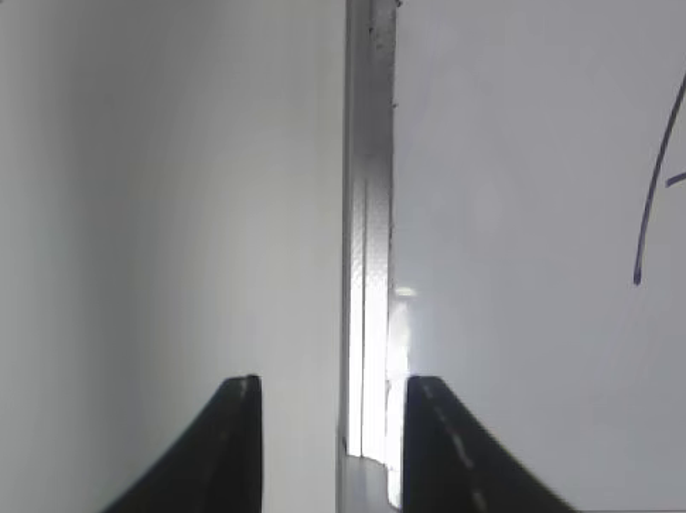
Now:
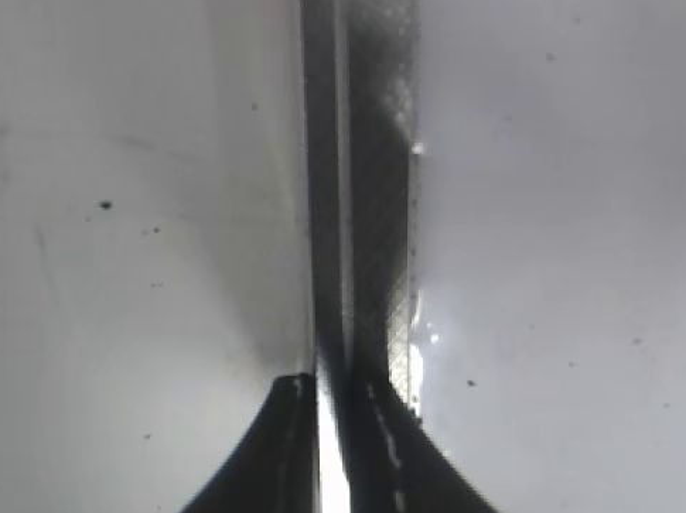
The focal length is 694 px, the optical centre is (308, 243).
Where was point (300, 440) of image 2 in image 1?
on the gripper
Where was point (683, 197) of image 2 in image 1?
out of view
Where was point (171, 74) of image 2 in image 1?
out of view
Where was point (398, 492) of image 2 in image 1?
on the gripper
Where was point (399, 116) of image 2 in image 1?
out of view
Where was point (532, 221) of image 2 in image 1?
out of view
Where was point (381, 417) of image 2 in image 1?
on the gripper
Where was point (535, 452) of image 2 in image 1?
[447, 35]
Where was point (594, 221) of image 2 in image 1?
out of view
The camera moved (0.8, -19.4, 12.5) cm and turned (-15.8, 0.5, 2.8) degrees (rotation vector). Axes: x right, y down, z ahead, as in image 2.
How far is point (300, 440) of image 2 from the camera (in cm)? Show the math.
Match in image 1: it moves with the camera, so can't triangulate
Depth ≈ 9.4 cm
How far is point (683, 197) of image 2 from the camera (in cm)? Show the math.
Match in image 1: out of view, so can't triangulate
Depth ≈ 10.2 cm
